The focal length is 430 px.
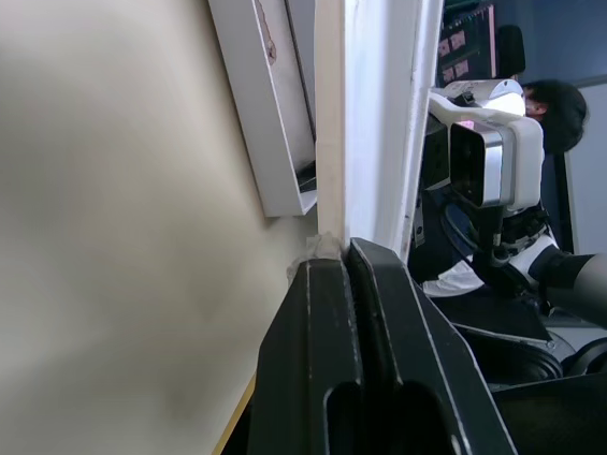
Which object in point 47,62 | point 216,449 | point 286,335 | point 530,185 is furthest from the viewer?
point 530,185

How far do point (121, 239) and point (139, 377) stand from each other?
0.041 meters

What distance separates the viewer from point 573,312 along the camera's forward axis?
34.6 cm

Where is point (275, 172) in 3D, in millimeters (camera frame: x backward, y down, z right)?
(-187, -24, -12)

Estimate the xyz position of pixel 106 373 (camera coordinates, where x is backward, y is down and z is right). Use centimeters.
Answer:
(-11.3, 3.9, -5.3)

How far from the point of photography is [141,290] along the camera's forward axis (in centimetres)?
12.3

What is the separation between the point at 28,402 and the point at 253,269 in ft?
0.306

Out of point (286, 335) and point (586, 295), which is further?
point (586, 295)

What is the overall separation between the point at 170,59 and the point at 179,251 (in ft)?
0.204

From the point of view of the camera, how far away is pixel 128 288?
0.119 meters

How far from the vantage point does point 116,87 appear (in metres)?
0.114

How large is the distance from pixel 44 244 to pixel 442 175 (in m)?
0.214

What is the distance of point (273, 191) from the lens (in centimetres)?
18.8

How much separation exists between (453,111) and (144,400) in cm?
21.3

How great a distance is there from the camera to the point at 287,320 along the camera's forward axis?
2.64 inches

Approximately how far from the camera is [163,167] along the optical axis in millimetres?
131

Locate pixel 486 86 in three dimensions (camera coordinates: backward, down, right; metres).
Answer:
(-0.274, -0.092, 0.118)

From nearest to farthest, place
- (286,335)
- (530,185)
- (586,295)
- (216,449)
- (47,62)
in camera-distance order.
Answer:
(286,335), (47,62), (216,449), (530,185), (586,295)

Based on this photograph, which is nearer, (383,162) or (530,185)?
(383,162)

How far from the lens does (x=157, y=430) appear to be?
12.9 centimetres

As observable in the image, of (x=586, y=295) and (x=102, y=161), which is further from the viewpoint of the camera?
(x=586, y=295)

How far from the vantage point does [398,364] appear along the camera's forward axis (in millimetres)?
59
